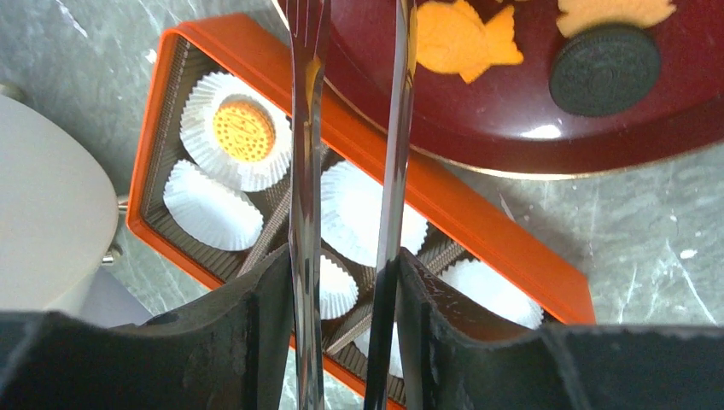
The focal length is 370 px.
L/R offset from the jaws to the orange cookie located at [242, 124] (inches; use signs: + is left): 3.2
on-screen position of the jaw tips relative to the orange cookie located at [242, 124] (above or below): below
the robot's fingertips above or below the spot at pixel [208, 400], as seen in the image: above
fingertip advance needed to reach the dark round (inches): 3.2
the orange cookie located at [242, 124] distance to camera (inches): 10.6
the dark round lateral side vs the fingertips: right
